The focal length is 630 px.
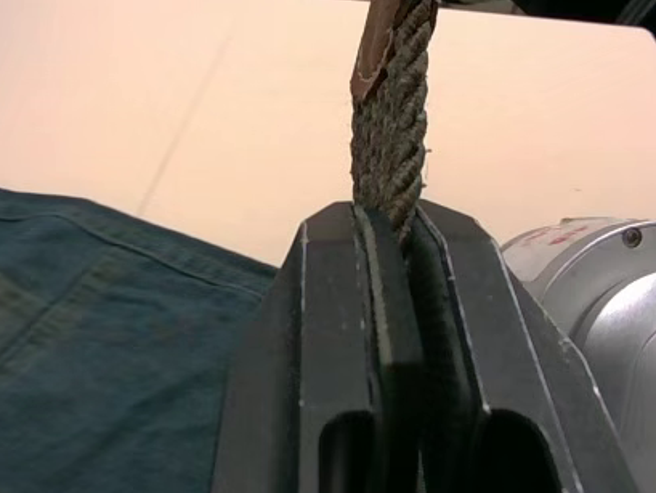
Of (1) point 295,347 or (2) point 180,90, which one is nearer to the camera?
(1) point 295,347

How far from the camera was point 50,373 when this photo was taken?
304 mm

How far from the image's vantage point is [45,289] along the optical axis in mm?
342

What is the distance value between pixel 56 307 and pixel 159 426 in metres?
0.094

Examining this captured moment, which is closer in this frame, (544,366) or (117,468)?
(544,366)

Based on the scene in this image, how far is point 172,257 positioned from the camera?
37.0 centimetres

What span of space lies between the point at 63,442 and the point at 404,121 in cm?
25.1

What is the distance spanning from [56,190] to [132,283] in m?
0.110

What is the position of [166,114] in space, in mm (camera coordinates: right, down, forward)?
(-128, -104, 496)

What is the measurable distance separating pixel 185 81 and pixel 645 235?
45.7cm

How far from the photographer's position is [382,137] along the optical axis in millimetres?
91

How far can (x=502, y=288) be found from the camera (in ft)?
0.227

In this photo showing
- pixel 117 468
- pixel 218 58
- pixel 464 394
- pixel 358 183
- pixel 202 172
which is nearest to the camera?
pixel 464 394

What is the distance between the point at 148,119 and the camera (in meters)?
0.488

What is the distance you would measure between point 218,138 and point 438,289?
1.392ft

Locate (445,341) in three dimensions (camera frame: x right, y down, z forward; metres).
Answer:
(0.012, 0.010, 0.065)

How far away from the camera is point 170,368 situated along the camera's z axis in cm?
31.4

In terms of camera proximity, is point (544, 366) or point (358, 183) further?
point (358, 183)

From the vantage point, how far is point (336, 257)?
72 mm

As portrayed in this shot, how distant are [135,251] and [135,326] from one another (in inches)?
2.24

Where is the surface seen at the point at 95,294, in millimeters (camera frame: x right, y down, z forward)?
(-126, 26, 344)

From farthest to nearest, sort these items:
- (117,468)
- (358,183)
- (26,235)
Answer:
(26,235)
(117,468)
(358,183)

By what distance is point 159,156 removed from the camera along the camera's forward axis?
0.452 meters
